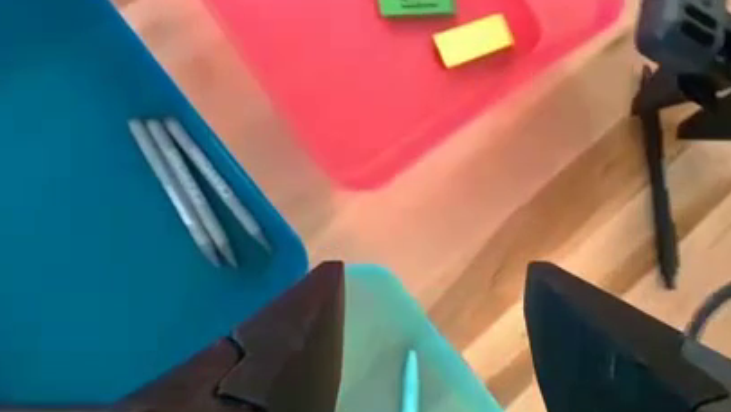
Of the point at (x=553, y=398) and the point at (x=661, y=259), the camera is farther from the point at (x=661, y=259).
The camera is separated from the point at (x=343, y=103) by 0.336 metres.
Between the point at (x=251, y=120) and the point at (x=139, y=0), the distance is 0.087 metres.
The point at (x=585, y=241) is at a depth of 0.362 metres.
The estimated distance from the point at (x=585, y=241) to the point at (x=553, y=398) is 0.291 metres.
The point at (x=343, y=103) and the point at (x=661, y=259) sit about 0.226 metres from each other.
